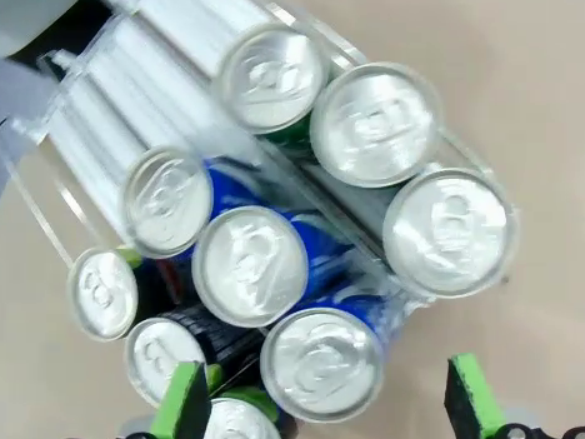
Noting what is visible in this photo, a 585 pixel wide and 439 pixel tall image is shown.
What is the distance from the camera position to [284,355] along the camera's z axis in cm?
18.6

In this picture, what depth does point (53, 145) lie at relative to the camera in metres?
0.403

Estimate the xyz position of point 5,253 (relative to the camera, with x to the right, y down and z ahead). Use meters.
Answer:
(-0.317, 0.035, 0.425)

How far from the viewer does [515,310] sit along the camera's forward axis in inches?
11.42

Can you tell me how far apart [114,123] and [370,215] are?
9.40 inches

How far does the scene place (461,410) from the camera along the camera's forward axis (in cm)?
11.5

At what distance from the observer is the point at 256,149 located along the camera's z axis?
13.31 inches

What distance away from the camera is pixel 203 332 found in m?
0.224

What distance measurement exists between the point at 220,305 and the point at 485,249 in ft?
0.378

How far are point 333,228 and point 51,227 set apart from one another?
282 millimetres

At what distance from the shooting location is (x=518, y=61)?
11.40 inches

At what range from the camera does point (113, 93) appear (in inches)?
14.87

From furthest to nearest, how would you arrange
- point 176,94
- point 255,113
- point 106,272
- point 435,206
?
point 176,94 → point 106,272 → point 255,113 → point 435,206

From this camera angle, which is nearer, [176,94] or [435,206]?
[435,206]

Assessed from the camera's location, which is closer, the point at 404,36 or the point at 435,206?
the point at 435,206

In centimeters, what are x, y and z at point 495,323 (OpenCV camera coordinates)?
(14.5, 7.5, 29.4)

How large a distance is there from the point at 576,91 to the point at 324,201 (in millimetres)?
209

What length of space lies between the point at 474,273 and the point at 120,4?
14.95 inches

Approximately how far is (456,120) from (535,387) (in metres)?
0.207

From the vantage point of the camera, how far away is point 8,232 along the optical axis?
424 mm

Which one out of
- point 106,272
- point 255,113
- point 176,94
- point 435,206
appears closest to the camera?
point 435,206

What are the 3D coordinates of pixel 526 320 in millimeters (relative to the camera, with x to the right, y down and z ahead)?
(168, 73, 287)
